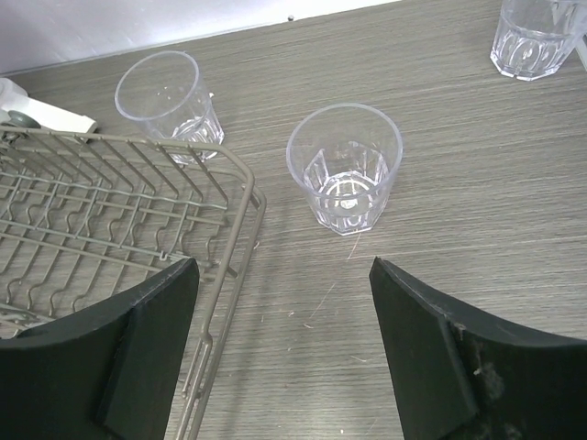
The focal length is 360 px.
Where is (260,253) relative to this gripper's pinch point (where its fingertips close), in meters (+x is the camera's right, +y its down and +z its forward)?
(-0.024, 0.009, 0.188)

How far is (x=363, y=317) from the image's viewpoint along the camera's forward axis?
0.296m

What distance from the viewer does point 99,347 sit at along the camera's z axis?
0.074 metres

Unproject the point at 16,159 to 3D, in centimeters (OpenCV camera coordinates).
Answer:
(-31.8, -7.6, 41.5)

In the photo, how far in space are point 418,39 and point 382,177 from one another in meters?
0.202

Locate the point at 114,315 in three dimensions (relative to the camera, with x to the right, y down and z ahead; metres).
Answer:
(-0.042, 0.022, 0.086)

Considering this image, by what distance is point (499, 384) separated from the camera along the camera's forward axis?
60mm

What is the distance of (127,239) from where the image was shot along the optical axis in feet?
1.221

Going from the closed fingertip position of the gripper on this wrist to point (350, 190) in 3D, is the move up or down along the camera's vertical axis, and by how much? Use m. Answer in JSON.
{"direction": "up", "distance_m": 0.050}

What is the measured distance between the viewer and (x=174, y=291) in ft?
0.396

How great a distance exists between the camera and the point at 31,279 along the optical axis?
37.8 cm

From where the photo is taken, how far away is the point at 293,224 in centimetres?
34.3

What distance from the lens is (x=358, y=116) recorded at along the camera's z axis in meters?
0.282

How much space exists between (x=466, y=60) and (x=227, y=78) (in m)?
0.273

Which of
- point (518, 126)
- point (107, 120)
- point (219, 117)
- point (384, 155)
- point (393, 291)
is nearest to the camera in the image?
point (393, 291)

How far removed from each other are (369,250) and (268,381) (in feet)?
0.455

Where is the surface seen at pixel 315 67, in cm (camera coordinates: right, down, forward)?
(3.1, -18.4, 42.0)

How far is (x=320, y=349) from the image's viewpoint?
0.959ft

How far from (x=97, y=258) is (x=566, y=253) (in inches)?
16.82

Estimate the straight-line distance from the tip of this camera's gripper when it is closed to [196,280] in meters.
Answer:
0.037

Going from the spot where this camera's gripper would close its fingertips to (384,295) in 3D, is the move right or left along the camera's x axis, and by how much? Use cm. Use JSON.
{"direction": "right", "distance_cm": 3.7}

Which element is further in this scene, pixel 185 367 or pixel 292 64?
pixel 292 64

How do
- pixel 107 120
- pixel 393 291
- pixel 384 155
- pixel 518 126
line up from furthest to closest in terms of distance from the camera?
1. pixel 107 120
2. pixel 518 126
3. pixel 384 155
4. pixel 393 291

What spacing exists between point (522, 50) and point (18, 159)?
0.581 meters

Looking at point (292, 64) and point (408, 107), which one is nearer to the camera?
point (408, 107)

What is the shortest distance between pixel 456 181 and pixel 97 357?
32.7 centimetres

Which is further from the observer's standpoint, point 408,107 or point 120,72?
point 120,72
